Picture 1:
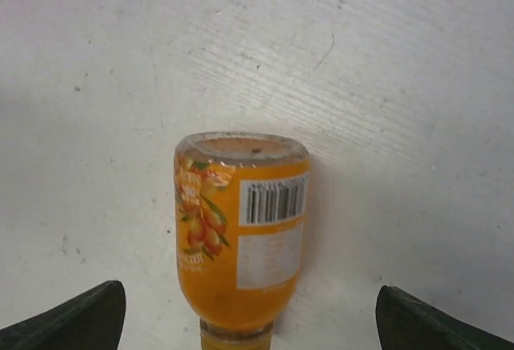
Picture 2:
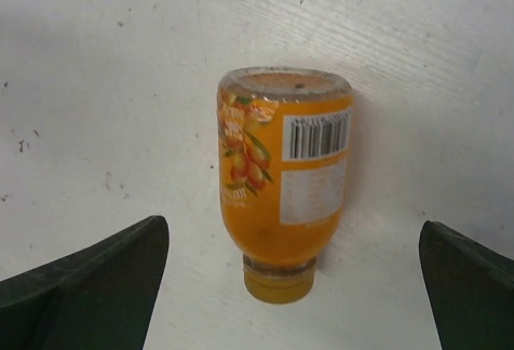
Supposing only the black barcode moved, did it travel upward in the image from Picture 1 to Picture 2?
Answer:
Yes
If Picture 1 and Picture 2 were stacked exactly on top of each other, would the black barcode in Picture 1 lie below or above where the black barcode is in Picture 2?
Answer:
Below
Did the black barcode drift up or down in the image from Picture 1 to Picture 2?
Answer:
Up
